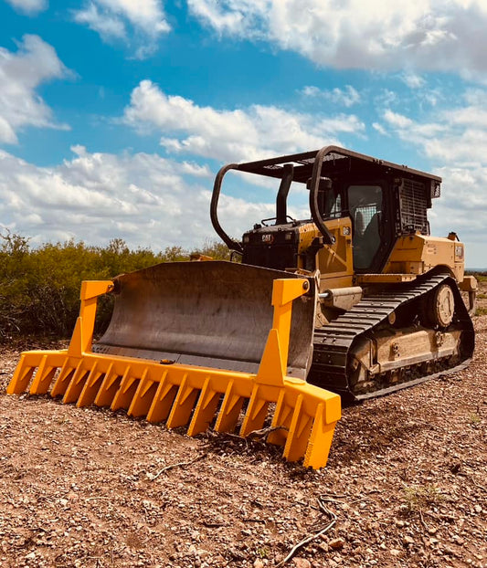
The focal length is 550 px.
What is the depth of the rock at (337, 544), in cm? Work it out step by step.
Edges: (328, 544), (344, 544)
True size ≈ 8.1 cm
Size in pixels = 344 - 328 = 16 px
Depth = focal length * true size / size in pixels = 550 * 8.1 / 16 = 278.4 cm
